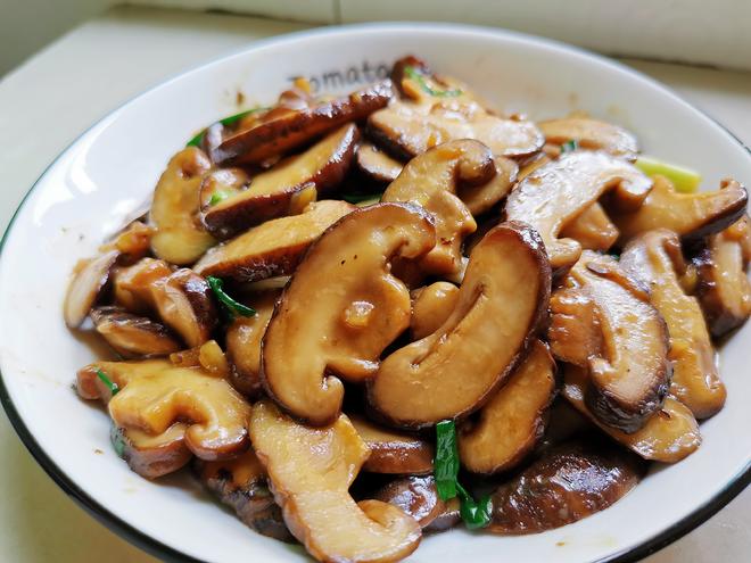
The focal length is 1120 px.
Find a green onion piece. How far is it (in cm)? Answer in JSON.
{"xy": [451, 481], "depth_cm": 24.3}
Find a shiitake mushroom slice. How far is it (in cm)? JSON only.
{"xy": [341, 308], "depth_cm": 24.5}
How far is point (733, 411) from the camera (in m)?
0.25
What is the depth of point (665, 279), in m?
0.27
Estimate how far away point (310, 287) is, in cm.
24.5
